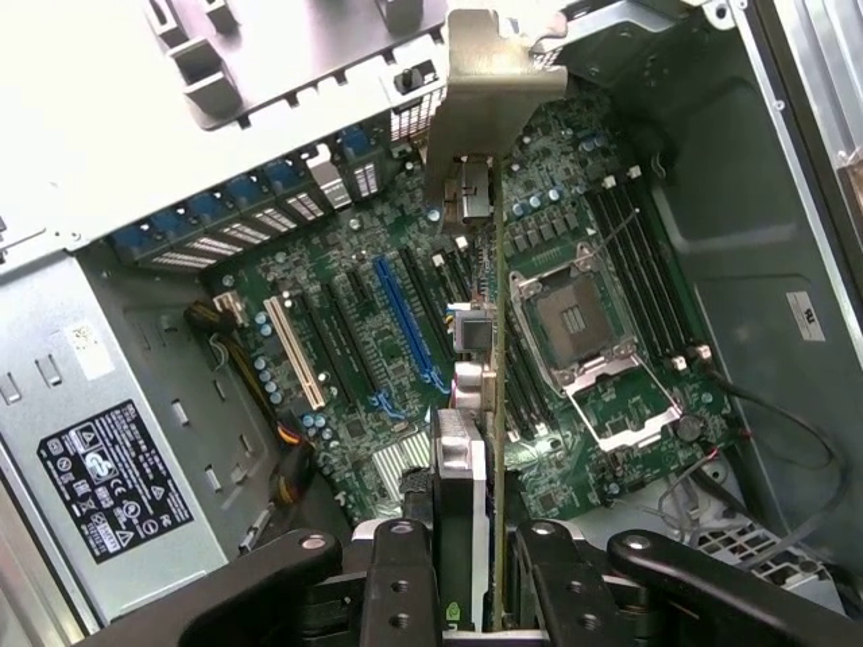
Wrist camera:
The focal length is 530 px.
**Question:** Would you mind estimating how wide the processor chip at (571,313) is? Give it in inches.
**Answer:** ~1.9 inches

**Question:** Let me know the depth of the motherboard at (343,299). Give it in inches.
**Answer:** ~15.4 inches

